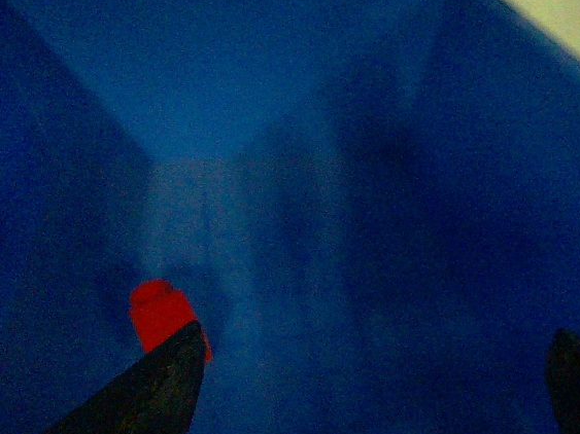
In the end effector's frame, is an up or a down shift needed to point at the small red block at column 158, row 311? Down
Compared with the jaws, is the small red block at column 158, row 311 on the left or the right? Left
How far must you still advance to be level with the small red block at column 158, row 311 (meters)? 0.106 m
